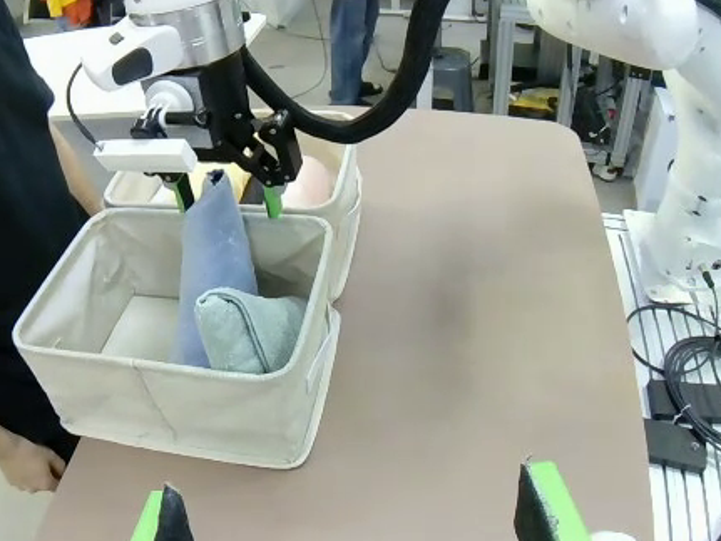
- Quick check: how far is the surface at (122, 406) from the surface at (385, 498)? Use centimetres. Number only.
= 26.2
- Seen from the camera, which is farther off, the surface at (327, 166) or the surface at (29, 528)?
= surface at (29, 528)
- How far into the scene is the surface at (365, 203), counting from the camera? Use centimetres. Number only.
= 87.5
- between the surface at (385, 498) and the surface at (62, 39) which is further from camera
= surface at (62, 39)
